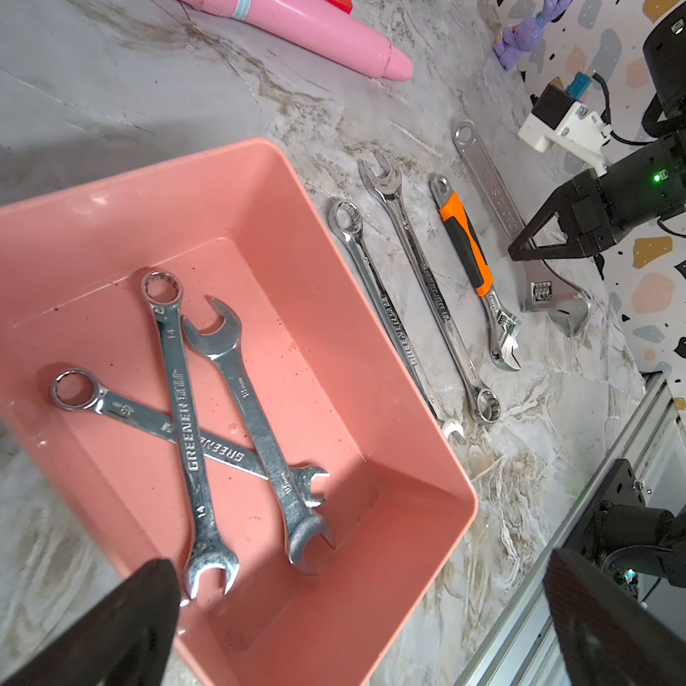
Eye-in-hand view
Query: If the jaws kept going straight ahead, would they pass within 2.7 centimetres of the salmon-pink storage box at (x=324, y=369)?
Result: No.
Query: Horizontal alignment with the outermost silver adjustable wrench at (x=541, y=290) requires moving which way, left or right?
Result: right
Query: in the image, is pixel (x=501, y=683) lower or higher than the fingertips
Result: Lower.
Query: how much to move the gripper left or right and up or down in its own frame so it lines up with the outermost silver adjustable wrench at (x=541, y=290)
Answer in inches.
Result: right: 8.3, down: 2.2
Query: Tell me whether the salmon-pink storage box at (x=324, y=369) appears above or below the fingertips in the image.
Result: Above.
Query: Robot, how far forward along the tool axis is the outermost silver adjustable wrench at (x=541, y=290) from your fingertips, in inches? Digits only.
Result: 14.9
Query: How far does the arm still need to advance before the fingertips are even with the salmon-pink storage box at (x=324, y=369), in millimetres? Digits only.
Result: 170
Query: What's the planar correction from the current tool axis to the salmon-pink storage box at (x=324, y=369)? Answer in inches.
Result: left: 1.1, down: 1.6
